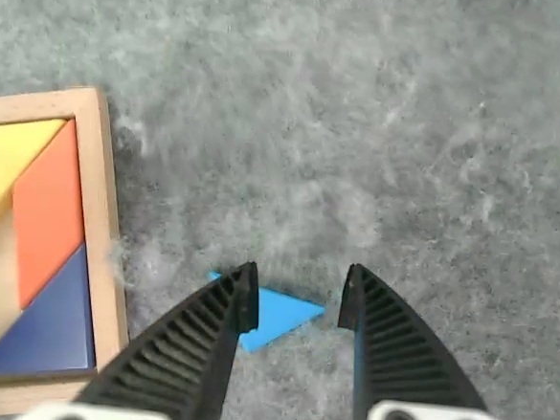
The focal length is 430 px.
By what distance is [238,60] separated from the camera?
175 mm

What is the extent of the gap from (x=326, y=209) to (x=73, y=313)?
105 mm

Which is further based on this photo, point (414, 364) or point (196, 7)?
point (196, 7)

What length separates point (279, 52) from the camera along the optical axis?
0.571 ft

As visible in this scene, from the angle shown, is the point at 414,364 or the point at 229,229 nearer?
the point at 414,364

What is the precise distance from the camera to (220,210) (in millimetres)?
174

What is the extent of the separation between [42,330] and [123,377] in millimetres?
104

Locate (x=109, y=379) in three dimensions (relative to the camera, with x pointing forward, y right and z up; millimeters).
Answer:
(83, -32, -32)

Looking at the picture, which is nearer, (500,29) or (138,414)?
(138,414)

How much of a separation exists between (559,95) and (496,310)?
0.09 metres

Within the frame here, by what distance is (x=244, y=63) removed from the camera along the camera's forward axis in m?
0.17

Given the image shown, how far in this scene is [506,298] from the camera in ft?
0.55

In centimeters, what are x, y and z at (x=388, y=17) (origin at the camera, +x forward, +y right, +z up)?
(17.2, 4.3, 7.7)

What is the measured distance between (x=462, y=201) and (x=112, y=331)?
14.5 centimetres

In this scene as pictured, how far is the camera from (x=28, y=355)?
0.17 meters

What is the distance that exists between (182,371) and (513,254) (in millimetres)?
139

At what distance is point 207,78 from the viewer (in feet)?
0.57

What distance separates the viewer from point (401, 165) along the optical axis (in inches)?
6.72

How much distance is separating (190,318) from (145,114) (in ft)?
0.34

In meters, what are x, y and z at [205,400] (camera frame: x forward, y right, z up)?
(0.084, -0.014, -0.037)

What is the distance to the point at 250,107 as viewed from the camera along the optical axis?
0.17 metres
